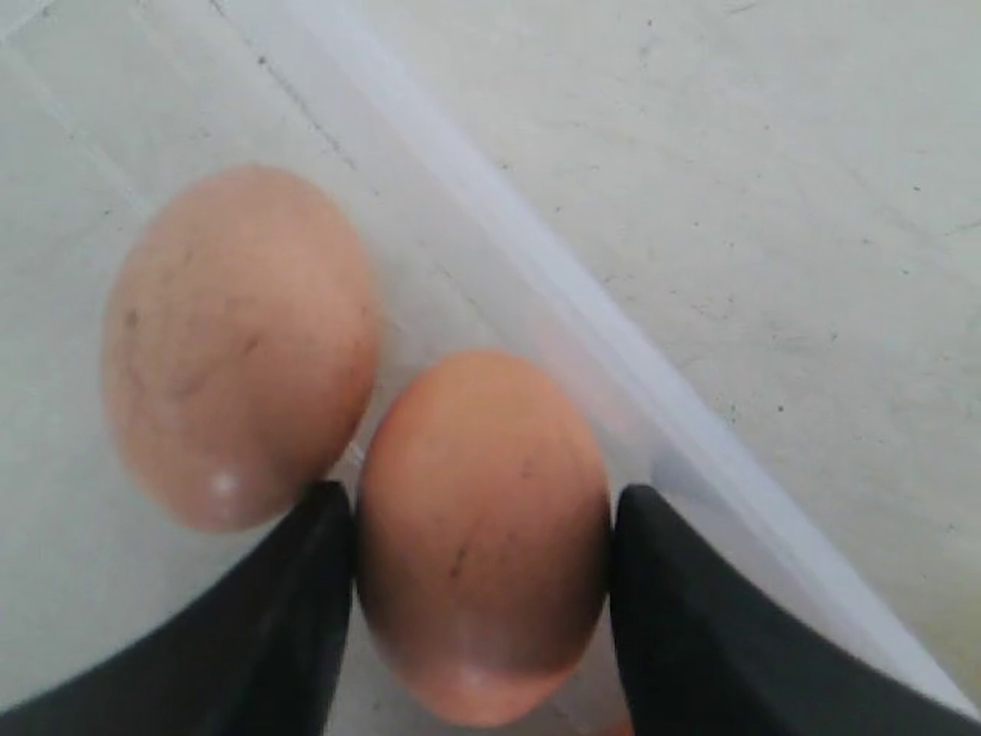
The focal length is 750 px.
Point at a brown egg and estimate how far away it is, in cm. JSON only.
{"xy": [485, 502], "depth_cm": 10.3}
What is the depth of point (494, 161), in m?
0.16
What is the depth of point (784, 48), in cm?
16.8
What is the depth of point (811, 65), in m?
0.17
